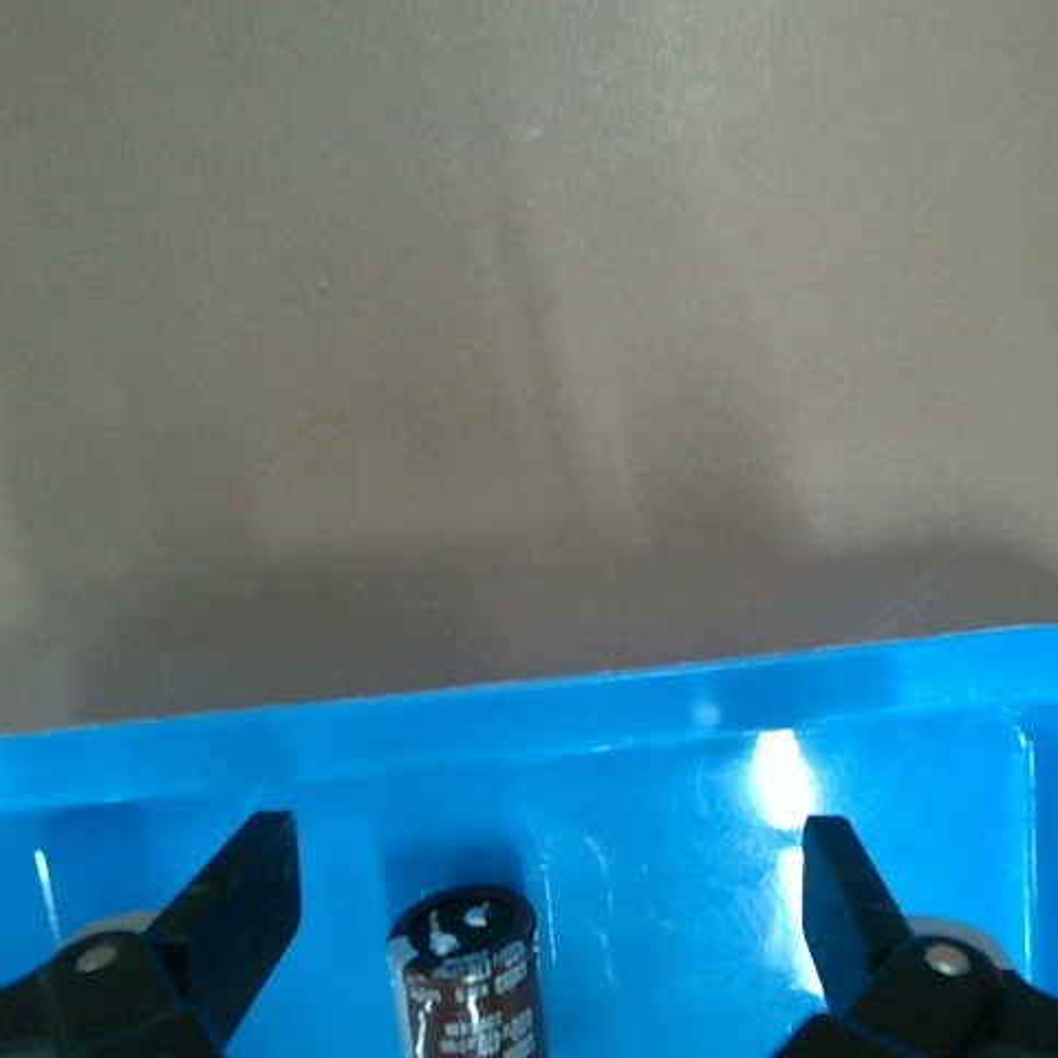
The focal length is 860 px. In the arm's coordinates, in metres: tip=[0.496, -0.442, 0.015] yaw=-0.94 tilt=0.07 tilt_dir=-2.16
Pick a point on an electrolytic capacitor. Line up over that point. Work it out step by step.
Electrolytic capacitor: pixel (468, 984)
Going straight down, the gripper lands at: (554, 810)
Error right in the picture: about -0.016 m
Error up in the picture: about -0.020 m
Picture right, in the arm's axes = (cos(yaw), sin(yaw)) = (cos(-0.94), sin(-0.94)) = (0.590, -0.808)
Picture up, in the arm's axes = (-sin(yaw), cos(yaw)) = (0.808, 0.590)
Move = error right * picture right + error up * picture up = -0.016 * (0.590, -0.808) + (-0.020) * (0.808, 0.590) = (-0.026, 0.001) m
Target = tip + move = (0.496, -0.442) + (-0.026, 0.001) = (0.470, -0.441) m
Length of the move = sqrt((-0.026)^2 + 0.001^2) = 0.026 m
Lined up before moving (within 0.02 m)? 0.026 >= 0.02, so no
